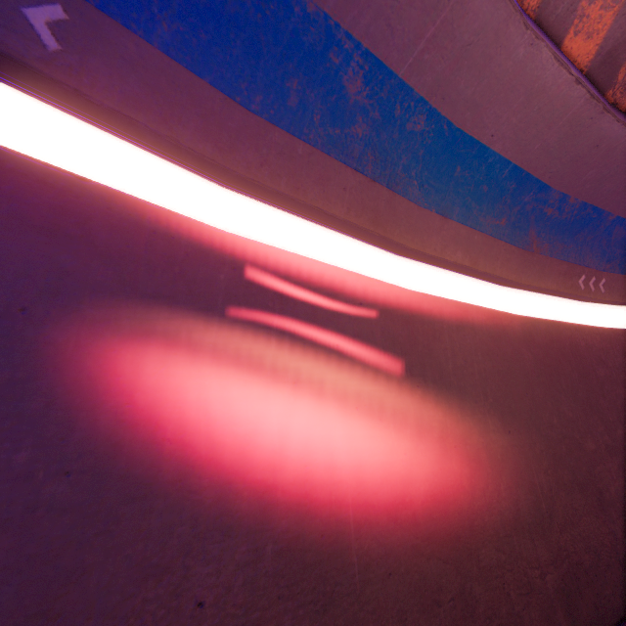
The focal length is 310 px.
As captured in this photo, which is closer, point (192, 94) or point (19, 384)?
point (19, 384)

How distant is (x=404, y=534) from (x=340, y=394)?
6.86 ft

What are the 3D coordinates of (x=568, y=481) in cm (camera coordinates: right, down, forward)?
(556, 367, 680)

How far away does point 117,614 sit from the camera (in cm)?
243

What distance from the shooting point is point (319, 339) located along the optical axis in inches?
179

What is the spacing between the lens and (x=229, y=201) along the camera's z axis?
4688mm

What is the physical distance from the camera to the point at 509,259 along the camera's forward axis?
786cm

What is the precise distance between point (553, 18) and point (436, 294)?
5.20 meters

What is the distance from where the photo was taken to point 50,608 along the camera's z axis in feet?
7.27

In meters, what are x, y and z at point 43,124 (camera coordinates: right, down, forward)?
(-2.89, -2.02, 3.36)

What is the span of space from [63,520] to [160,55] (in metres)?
4.68

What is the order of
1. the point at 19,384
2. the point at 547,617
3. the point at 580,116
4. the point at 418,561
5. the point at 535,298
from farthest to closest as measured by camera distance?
the point at 535,298 > the point at 580,116 > the point at 547,617 > the point at 418,561 > the point at 19,384

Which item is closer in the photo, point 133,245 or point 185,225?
point 133,245

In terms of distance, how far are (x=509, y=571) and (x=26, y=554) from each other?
654 cm

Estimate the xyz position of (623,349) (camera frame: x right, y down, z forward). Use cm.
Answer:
(954, 113, 962)

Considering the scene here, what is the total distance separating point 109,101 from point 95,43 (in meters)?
0.53

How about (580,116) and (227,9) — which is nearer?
(227,9)

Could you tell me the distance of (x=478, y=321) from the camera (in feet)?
23.3

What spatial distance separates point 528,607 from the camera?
5105mm

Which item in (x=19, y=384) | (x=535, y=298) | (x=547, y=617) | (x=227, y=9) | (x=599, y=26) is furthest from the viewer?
(x=535, y=298)

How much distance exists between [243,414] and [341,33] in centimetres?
528

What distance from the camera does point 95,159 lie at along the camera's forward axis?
12.0 ft

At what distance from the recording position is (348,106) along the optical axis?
499 centimetres
